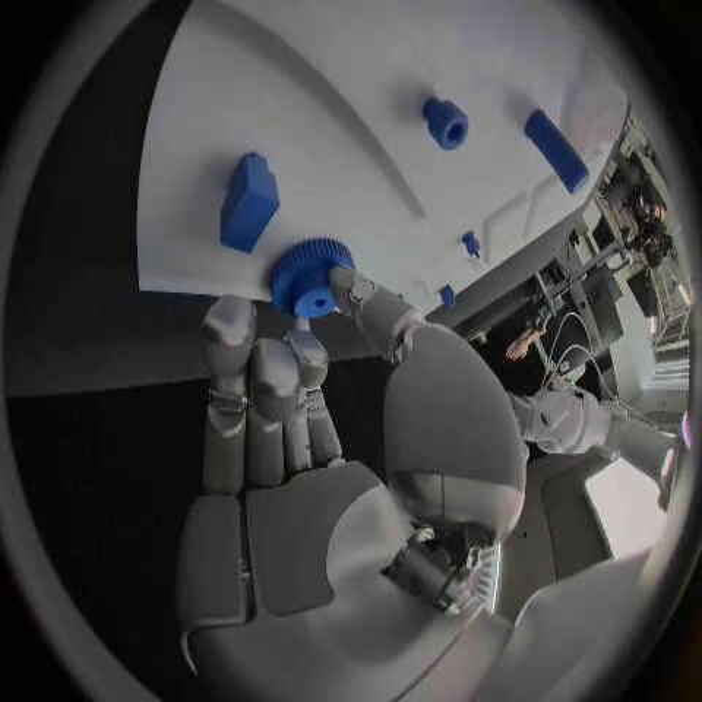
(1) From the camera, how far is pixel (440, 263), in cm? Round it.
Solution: Approximately 19 centimetres.
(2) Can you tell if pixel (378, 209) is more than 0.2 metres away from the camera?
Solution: Nope
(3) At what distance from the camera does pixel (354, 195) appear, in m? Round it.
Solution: About 0.09 metres.
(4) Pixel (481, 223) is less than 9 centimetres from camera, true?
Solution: Nope
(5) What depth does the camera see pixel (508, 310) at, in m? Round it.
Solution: 1.18 metres, roughly.
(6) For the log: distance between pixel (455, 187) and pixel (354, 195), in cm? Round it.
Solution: Looks like 7 centimetres.
